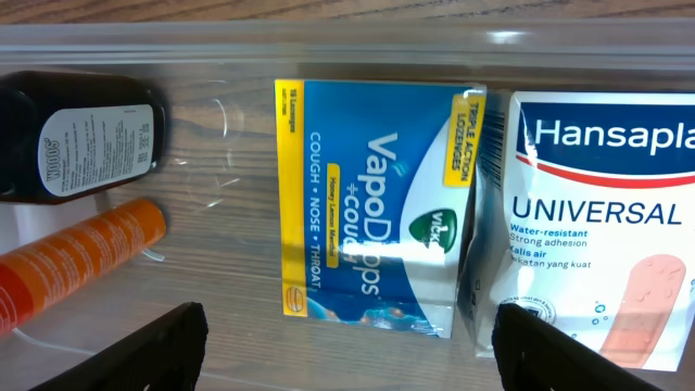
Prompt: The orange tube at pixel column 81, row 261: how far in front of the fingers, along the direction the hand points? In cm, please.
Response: 5.9 cm

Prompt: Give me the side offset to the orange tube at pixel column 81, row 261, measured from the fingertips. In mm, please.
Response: left by 120 mm

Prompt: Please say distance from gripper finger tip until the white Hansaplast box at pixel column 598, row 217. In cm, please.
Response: 9.5 cm

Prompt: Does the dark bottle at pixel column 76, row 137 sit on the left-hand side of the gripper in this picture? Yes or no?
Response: yes

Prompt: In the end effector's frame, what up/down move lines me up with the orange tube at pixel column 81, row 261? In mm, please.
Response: down by 23 mm

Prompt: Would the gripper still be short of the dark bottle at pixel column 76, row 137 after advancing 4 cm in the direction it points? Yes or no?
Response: yes

